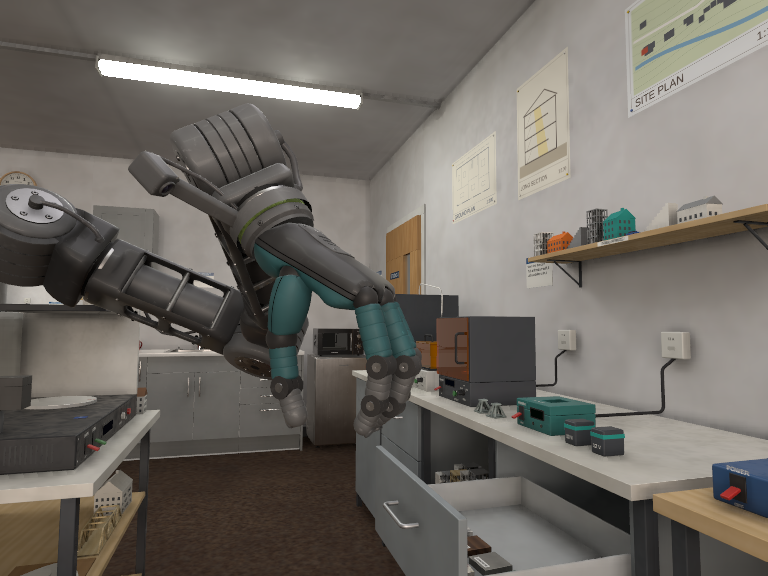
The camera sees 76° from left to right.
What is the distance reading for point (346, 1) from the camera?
2458mm

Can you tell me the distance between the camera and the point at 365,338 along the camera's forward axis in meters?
0.317

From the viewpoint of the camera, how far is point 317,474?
150.35 inches

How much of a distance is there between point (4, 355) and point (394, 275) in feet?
10.074

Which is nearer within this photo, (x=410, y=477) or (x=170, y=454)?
(x=410, y=477)

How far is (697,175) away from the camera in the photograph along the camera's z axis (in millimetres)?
1549

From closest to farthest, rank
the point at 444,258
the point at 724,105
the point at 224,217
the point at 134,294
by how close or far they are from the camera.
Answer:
the point at 224,217
the point at 134,294
the point at 724,105
the point at 444,258

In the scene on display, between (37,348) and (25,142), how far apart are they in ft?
11.593

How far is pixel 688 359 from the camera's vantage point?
156.3 centimetres

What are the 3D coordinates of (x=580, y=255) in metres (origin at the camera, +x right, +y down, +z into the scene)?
(0.760, -0.126, 1.904)

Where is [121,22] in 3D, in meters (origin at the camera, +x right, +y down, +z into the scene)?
(-1.407, -1.423, 2.638)

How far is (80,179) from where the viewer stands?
4.696m

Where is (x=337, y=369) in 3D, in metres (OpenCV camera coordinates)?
(-0.439, 0.770, 4.652)

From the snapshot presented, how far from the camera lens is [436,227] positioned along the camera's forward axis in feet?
11.832

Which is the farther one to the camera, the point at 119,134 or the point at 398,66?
the point at 119,134

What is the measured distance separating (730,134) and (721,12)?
0.380 metres

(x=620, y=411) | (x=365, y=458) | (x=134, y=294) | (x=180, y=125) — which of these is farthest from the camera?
(x=180, y=125)

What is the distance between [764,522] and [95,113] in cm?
446.3

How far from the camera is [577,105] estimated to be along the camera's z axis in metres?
2.115

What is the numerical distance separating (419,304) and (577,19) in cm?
156.3

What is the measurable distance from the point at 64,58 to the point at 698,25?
3.325 m

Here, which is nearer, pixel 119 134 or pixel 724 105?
pixel 724 105

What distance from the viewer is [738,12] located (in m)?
1.432
